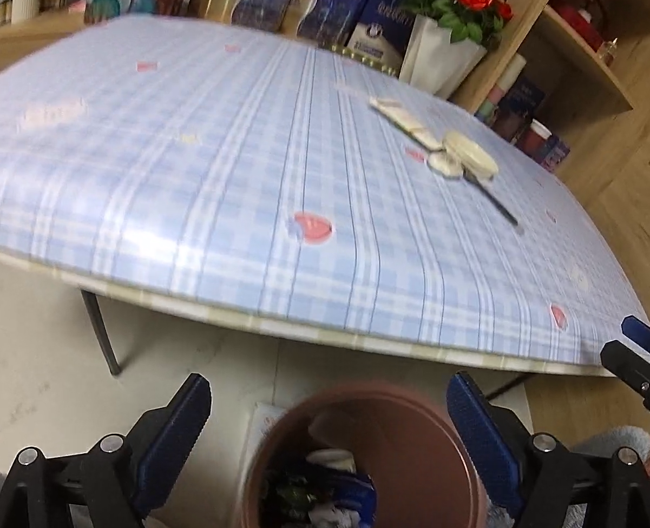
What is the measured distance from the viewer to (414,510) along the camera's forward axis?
34.3cm

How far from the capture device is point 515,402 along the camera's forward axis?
31.88 inches

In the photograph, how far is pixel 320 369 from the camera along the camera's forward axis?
27.15 inches

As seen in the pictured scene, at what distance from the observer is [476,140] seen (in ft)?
1.743

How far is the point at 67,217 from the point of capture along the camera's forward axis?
15.1cm

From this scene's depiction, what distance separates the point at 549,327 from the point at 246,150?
0.986ft

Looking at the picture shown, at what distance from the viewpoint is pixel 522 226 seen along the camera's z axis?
36.1 centimetres

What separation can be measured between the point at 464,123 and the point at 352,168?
45.1 cm

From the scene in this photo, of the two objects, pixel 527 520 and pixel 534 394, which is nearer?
pixel 527 520

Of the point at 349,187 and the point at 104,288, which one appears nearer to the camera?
the point at 104,288

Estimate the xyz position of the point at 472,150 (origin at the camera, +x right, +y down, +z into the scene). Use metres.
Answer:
(0.217, -0.172, 0.441)

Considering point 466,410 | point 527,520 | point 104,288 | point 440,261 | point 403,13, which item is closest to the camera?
point 527,520

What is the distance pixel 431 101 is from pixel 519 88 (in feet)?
1.689

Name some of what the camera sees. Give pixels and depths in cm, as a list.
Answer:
- brown round bin (410, 508): 35.2 cm

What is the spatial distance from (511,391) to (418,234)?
2.821ft

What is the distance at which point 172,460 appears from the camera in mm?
71

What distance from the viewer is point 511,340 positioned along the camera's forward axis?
0.230m

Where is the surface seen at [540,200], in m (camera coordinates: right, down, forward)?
(0.373, -0.116, 0.485)
